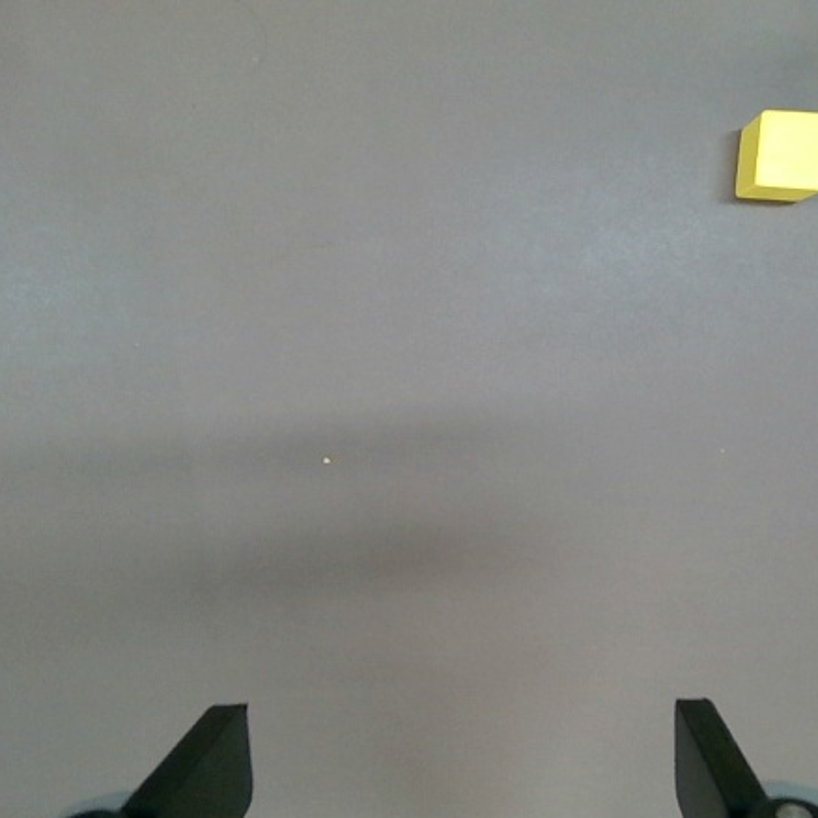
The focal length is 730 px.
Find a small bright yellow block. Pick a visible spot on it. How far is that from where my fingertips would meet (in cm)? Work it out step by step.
Where the fingertips would meet: at (463, 714), depth ≈ 16.4 cm
Small bright yellow block: at (787, 144), depth ≈ 48.6 cm
Forward = object depth - fingertip depth = 48.6 - 16.4 = 32.2 cm
Right of the fingertips ≈ 19.8 cm
Down from the fingertips ≈ -26.7 cm
Distance = √(forward² + right² + down²) = √(32.2² + 19.8² + (-26.7)²) = 46.3 cm
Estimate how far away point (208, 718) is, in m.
0.163
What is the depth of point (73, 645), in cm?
60.0
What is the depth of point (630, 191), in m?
0.533
